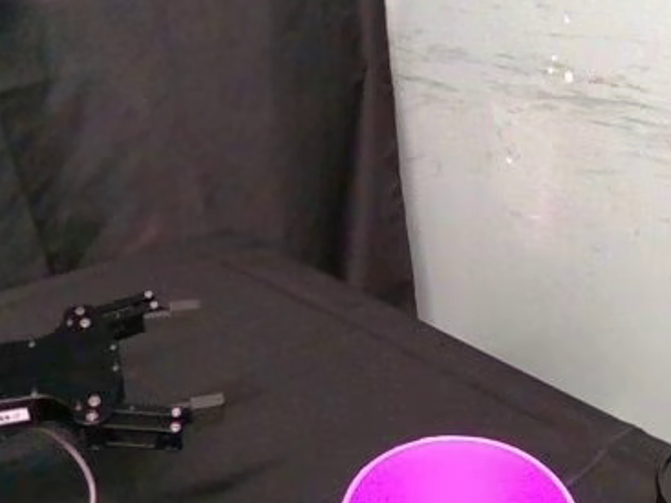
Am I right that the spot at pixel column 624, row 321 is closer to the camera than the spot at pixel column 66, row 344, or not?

no

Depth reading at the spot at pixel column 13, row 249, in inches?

31.7 inches

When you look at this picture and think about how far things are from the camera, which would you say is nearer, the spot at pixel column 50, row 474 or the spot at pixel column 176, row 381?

the spot at pixel column 50, row 474

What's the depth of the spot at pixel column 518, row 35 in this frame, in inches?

33.3 inches

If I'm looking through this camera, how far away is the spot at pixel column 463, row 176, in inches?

39.0 inches

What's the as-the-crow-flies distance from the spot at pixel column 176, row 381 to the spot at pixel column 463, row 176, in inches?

21.1 inches

